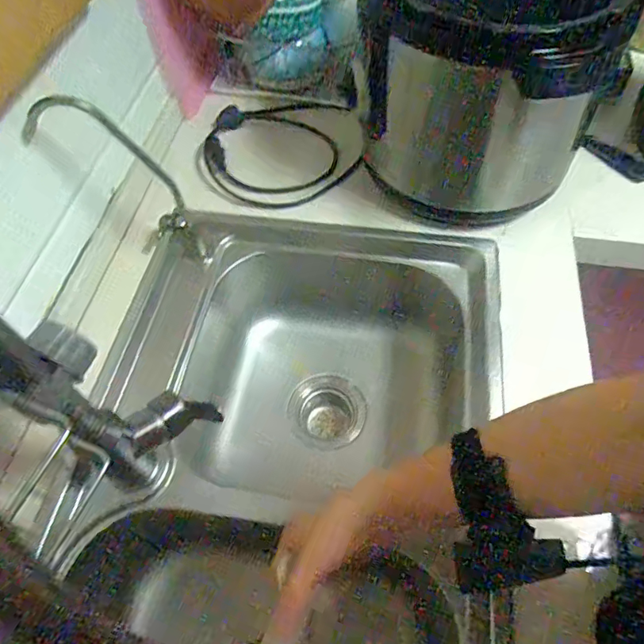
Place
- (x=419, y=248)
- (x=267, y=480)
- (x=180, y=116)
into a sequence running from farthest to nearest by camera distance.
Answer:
1. (x=180, y=116)
2. (x=267, y=480)
3. (x=419, y=248)

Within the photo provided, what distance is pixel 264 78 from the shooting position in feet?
2.534

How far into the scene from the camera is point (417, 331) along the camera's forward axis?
674mm

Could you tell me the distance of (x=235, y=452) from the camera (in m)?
0.717

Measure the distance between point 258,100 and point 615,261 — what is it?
0.586m

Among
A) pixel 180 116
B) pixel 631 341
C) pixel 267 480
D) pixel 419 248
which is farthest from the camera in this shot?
pixel 180 116

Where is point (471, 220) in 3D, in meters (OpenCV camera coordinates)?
(0.194, -0.131, 0.640)

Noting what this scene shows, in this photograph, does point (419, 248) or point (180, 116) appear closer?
point (419, 248)

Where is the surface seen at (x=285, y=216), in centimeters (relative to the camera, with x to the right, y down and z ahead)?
(-4.9, -14.2, 66.2)

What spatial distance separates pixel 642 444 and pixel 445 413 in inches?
14.64

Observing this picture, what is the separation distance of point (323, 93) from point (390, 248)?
0.314 m

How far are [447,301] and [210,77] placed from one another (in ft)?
1.697

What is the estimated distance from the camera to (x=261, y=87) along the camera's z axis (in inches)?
31.00

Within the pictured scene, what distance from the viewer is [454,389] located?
679 mm

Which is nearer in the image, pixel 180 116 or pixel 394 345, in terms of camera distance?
pixel 394 345

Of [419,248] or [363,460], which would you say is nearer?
[419,248]

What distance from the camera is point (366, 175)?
658 millimetres

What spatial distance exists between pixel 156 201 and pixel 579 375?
0.638 meters

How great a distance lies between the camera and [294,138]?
76.3 centimetres

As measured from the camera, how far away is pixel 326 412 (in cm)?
72.7

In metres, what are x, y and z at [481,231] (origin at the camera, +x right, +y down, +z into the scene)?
(0.207, -0.117, 0.637)

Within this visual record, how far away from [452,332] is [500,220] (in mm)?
156

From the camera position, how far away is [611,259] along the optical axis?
0.639m
